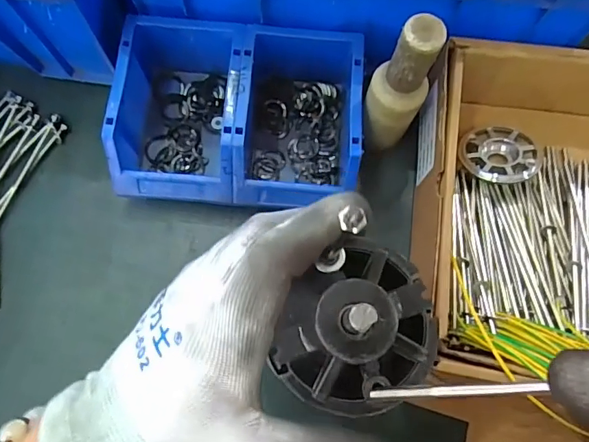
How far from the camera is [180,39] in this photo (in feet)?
1.55

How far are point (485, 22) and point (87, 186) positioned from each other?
392 millimetres

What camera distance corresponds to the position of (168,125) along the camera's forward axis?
46.0 centimetres

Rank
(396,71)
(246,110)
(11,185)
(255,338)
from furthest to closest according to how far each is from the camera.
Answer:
(11,185) > (246,110) > (396,71) > (255,338)

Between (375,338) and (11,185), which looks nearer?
(375,338)

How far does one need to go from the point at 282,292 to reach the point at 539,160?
36.4cm

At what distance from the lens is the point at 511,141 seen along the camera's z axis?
427mm

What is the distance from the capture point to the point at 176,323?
17.8 cm

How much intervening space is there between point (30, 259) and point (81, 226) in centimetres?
5.2

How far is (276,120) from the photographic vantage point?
1.533 feet

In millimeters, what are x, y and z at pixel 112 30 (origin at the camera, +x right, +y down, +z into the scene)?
(-170, -178, 436)

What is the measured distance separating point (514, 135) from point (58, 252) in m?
0.44

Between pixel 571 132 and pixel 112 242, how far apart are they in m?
0.46

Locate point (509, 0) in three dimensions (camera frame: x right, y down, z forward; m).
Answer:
(0.168, -0.173, 0.365)

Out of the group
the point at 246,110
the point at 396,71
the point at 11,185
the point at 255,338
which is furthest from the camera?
the point at 11,185

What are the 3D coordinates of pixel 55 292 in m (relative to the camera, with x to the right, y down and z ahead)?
(-0.221, 0.066, 0.433)

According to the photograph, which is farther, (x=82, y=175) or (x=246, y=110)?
(x=82, y=175)

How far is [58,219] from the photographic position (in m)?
0.45

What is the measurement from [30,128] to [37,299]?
165mm

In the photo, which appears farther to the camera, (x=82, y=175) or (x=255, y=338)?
(x=82, y=175)

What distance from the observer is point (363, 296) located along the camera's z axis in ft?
0.61

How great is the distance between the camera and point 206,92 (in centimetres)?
47.5

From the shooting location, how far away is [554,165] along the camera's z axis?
1.445 feet
